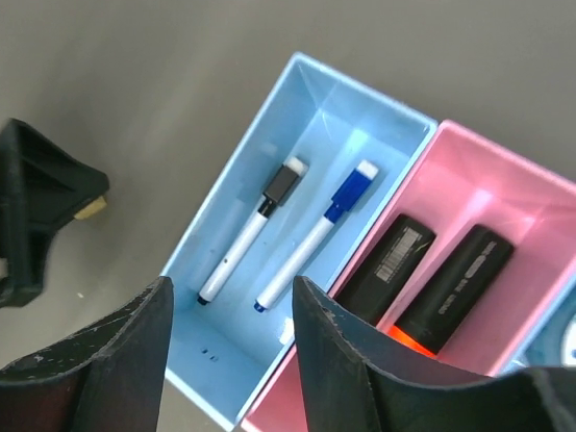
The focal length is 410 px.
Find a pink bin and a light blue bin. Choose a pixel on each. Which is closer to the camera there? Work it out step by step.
Pink bin: at (468, 181), depth: about 22.8 cm
Light blue bin: at (320, 117), depth: about 25.6 cm
Depths: 22.8 < 25.6
Answer: pink bin
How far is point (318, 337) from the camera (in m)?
0.103
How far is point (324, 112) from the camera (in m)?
0.255
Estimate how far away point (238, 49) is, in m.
0.275
